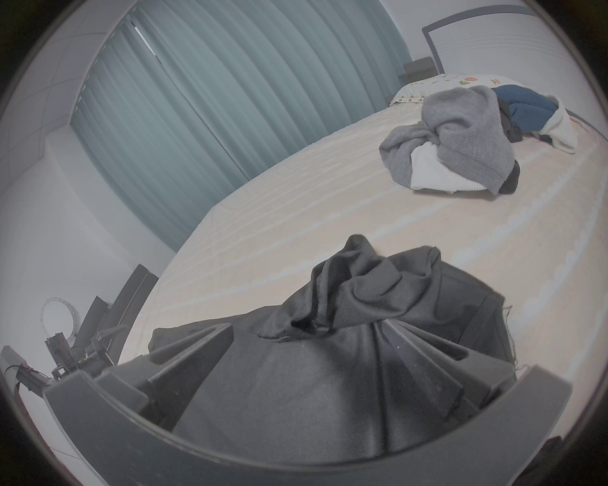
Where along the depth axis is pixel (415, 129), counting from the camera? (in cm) I'd say 20.5 centimeters.
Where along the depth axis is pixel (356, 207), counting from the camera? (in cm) I'd say 24.9 centimeters.
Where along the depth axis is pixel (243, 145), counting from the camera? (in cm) I'd say 118.0 centimeters.
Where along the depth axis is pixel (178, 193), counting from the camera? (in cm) I'd say 142.9 centimeters.
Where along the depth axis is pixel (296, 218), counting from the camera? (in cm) I'd say 32.4 centimeters.
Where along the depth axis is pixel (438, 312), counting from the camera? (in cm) I'd say 9.6 centimeters.
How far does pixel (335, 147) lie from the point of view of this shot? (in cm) Depth: 56.6 centimeters.
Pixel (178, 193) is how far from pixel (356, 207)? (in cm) About 189.2 centimeters, straight-line.
